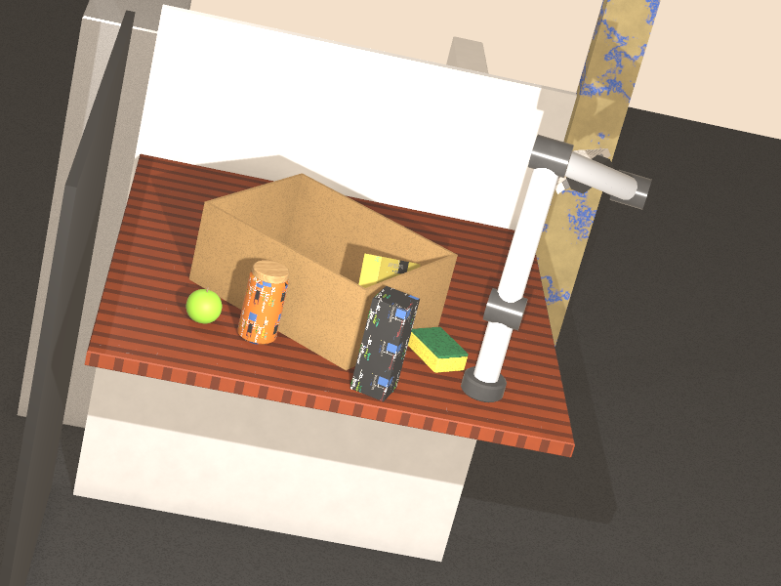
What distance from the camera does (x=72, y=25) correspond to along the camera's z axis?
7.445 meters

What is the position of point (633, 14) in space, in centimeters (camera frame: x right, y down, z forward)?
(64.7, -74.4, 500.4)

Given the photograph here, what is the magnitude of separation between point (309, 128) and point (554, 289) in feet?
4.685

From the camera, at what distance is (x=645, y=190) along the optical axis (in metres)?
3.656

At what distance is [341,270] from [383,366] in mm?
477

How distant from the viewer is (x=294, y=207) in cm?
385.5

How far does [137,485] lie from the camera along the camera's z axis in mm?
4548

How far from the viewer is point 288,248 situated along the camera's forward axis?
350.2cm

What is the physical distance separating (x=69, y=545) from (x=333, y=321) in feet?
4.004

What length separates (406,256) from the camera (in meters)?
3.716

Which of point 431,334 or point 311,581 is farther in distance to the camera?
point 311,581

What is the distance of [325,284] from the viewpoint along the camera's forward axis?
11.383ft

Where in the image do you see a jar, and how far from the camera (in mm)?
(264, 302), 3455 mm

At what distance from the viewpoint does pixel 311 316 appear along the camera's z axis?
3508mm

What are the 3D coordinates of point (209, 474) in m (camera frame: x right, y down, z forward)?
(-0.438, 0.438, 4.537)

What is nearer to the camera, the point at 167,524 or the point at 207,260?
the point at 207,260

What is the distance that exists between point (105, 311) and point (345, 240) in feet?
1.829
